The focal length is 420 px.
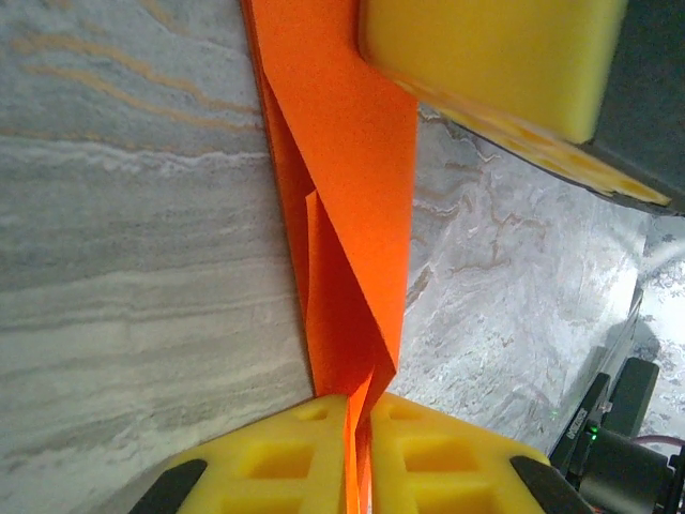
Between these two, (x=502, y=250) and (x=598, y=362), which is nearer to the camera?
(x=502, y=250)

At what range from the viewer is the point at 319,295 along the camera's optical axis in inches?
3.13

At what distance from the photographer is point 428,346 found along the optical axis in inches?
4.90

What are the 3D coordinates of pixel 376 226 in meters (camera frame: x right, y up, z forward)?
(0.006, 0.006, 0.086)

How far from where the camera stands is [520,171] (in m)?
0.148

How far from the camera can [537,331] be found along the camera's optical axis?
212mm

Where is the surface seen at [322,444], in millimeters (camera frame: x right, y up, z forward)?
(-4, -30, 68)

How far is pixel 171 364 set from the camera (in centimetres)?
6.3

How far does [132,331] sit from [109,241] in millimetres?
13

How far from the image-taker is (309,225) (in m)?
0.074

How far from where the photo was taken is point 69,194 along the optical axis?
48 millimetres

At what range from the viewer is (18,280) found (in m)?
0.046

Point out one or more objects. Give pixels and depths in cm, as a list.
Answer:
- table [128, 214]: 5.4 cm
- paper [359, 182]: 8.0 cm

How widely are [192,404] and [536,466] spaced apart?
53 mm

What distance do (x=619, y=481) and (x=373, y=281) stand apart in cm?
35.5

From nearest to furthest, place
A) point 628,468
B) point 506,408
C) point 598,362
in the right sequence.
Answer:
point 506,408
point 628,468
point 598,362

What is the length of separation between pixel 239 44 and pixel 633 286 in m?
0.528
